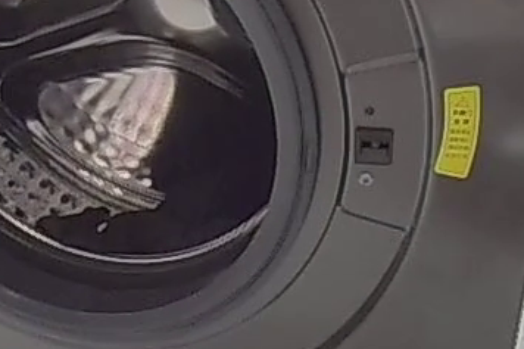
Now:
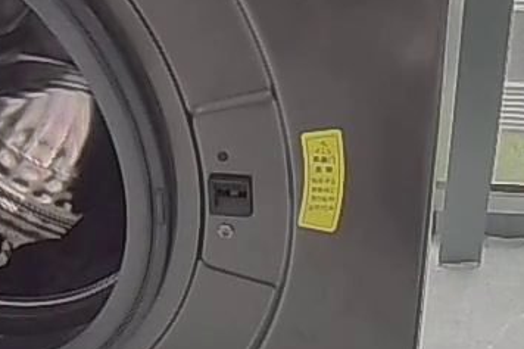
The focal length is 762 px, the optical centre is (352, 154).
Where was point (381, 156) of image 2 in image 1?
[511, 113]
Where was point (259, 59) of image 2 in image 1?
[411, 25]
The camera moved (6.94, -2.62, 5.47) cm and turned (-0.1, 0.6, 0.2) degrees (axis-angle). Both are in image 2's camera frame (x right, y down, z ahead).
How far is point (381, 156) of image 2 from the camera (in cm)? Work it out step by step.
Match in image 1: (511, 113)
Lens distortion: small
With the camera's turn undone = (511, 113) rotated by (0.1, -0.6, -0.2) degrees = (503, 111)
Disparity in x = 503 − 381 = 122 px
Pixels from centre = 503 − 352 = 151 px
Depth = (focal length × move right − pixels from centre × move ahead) / disparity = (762 × 6.94 − 151 × 5.47) / 122 = (5288.28 − 825.97) / 122 = 4462.31 / 122 = 36.6 cm
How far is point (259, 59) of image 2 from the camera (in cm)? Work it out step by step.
Match in image 1: (411, 25)
Lens distortion: small
With the camera's turn undone = (411, 25) rotated by (0.1, -0.6, -0.2) degrees = (403, 24)
Disparity in x = 403 − 259 = 144 px
Pixels from centre = 403 − 352 = 51 px
Depth = (focal length × move right − pixels from centre × move ahead) / disparity = (762 × 6.94 − 51 × 5.47) / 144 = (5288.28 − 278.97) / 144 = 5009.31 / 144 = 34.8 cm
